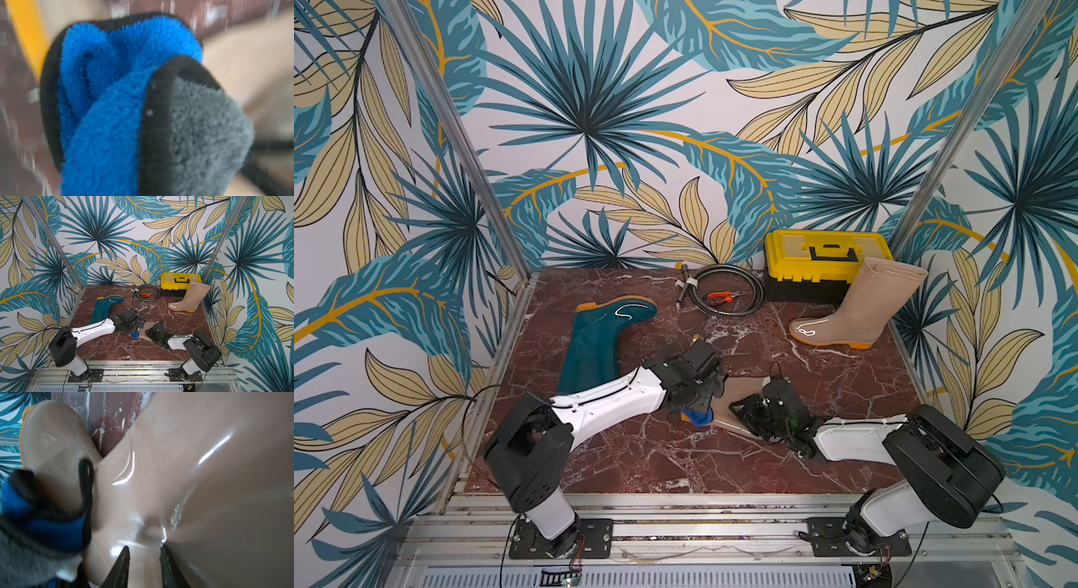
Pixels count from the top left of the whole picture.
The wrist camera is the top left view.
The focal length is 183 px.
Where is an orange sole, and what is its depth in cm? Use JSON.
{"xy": [21, 15], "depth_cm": 15.9}
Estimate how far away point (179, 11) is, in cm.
17.4
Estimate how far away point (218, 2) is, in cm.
17.9
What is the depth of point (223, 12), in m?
0.179
